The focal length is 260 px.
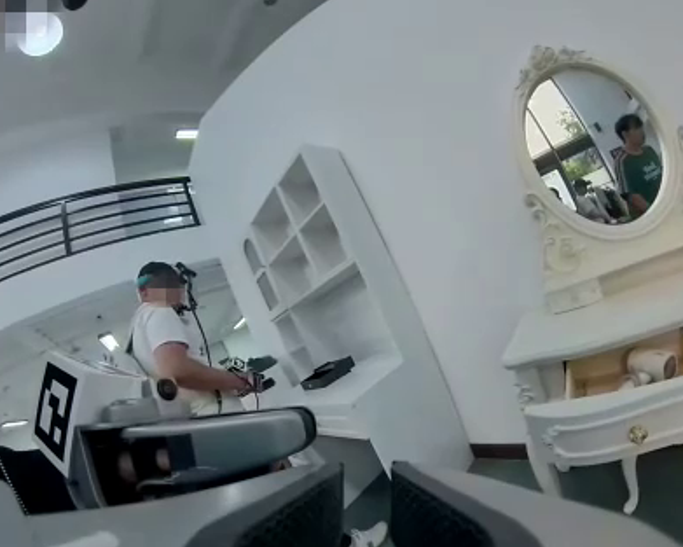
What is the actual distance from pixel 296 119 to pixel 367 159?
636mm

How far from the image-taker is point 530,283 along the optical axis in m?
0.850

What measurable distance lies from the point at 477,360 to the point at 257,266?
56.60 inches

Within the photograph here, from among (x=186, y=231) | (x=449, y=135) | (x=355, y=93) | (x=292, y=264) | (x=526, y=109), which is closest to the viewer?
(x=526, y=109)

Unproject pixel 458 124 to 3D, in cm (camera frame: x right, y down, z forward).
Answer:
(43.6, -59.9, 95.1)

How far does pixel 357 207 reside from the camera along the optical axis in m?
1.287

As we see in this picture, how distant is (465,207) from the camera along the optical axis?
997mm

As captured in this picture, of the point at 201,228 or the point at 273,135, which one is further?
the point at 201,228

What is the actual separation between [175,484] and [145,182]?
386.6 cm

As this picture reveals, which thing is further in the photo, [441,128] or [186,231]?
[186,231]

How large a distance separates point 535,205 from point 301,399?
4.460ft

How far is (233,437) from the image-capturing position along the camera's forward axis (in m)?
0.117

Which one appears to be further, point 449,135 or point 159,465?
point 449,135

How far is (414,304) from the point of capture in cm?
124.3

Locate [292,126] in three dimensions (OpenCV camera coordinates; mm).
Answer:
(-310, -921, 1618)

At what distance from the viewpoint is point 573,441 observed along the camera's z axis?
0.263 metres

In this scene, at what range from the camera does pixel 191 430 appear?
11.4cm

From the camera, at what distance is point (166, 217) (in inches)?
115.00

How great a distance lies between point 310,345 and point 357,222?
30.74 inches

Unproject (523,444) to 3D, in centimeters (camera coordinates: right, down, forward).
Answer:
(87.5, 78.7, 91.2)

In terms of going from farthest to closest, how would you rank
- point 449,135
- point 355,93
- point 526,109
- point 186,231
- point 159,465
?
point 186,231 → point 355,93 → point 449,135 → point 526,109 → point 159,465

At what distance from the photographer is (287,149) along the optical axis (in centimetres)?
168.9

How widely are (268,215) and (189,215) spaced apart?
6.630 feet
